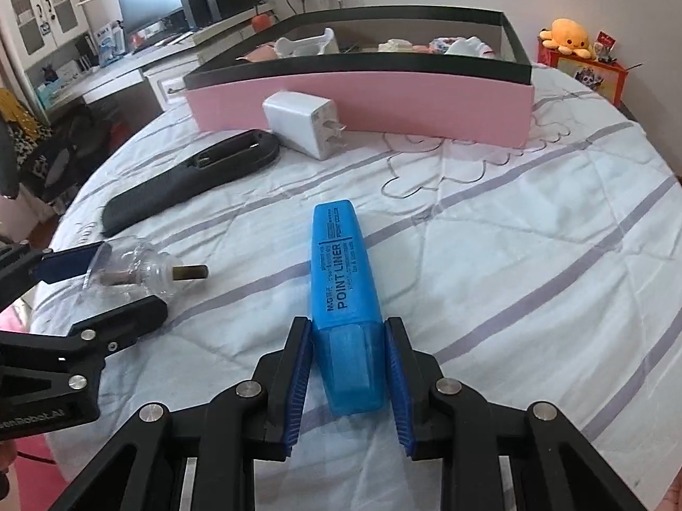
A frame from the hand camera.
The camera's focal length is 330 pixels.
**Question:** Which side edge, left or right, would the orange plush leave the frame through if it took the shortest horizontal path out? Format: JSON
**Answer:** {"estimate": "right"}

**Question:** Would tapping the orange plush from the right move it closer to the middle of the image? Format: JSON
**Answer:** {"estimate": "yes"}

